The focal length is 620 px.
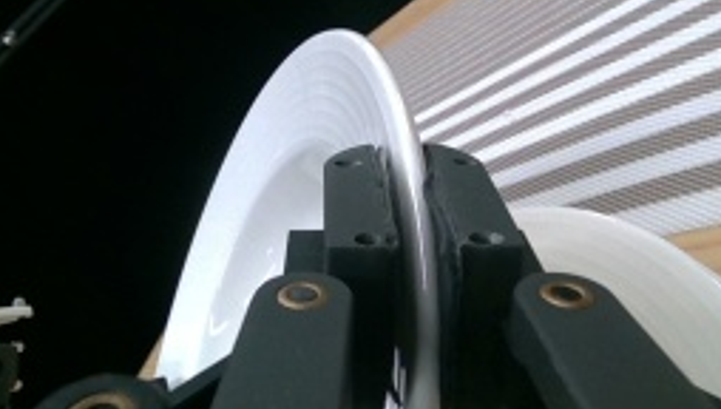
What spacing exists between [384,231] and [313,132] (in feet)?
0.37

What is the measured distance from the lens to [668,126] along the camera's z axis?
0.751ft

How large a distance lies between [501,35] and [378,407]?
0.36m

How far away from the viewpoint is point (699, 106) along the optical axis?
0.727 ft

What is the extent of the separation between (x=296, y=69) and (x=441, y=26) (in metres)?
0.34

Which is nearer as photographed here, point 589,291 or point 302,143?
point 589,291

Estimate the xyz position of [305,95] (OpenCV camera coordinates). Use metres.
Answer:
(-0.017, -0.034, 0.191)

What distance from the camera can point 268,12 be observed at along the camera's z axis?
59.86 inches

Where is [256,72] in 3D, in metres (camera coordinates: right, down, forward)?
(-0.252, -0.322, 1.482)

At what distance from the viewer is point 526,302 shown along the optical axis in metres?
0.07

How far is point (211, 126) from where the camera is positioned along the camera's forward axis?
1402 millimetres

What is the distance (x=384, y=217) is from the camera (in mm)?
85

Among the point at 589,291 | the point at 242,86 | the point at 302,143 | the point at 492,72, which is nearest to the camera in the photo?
the point at 589,291

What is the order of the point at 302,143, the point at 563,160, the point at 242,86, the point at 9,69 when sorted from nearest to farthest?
the point at 302,143 → the point at 563,160 → the point at 9,69 → the point at 242,86

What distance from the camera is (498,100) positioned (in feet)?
1.13

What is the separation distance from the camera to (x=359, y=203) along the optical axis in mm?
88

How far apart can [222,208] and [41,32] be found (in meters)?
1.17

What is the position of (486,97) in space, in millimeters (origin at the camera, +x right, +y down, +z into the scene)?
(74, -63, 359)

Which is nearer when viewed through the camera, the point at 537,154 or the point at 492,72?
the point at 537,154

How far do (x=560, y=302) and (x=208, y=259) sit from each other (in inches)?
7.36

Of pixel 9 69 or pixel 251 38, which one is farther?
pixel 251 38

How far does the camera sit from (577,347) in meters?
0.06

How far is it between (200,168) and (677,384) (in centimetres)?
138.0
